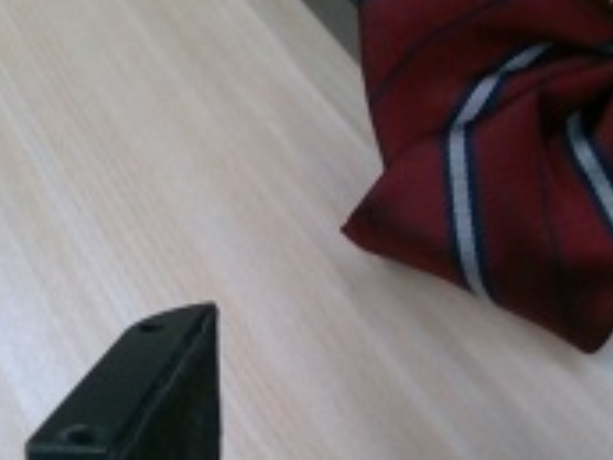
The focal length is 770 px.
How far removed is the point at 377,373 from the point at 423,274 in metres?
0.03

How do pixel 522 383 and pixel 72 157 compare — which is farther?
pixel 72 157

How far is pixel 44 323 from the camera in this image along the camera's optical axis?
0.20 m

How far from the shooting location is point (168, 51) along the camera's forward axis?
23.2 centimetres

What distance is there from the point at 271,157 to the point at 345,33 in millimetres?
41

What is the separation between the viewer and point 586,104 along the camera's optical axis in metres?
0.17

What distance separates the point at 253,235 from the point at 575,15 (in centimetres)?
9.5

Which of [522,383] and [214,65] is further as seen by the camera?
[214,65]

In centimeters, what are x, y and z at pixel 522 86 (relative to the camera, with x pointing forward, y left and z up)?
(16.5, -4.7, 3.1)

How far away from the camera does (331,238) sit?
20.1 cm

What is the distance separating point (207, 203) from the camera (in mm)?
211

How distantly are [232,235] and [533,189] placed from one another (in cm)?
8.1

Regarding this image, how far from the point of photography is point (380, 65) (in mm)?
166

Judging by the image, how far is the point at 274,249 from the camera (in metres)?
0.20

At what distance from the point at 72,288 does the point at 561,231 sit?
0.411ft

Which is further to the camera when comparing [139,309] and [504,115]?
[139,309]

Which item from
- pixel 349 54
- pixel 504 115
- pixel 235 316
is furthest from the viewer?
pixel 349 54

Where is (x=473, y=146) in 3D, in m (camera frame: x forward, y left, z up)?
(0.164, -0.036, 0.018)

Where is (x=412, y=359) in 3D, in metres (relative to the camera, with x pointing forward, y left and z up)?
(0.186, -0.026, -0.032)

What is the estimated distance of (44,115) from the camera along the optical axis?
0.754ft

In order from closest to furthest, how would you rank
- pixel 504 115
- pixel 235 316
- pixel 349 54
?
pixel 504 115
pixel 235 316
pixel 349 54

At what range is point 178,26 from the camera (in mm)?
234

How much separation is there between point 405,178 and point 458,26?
0.108 ft
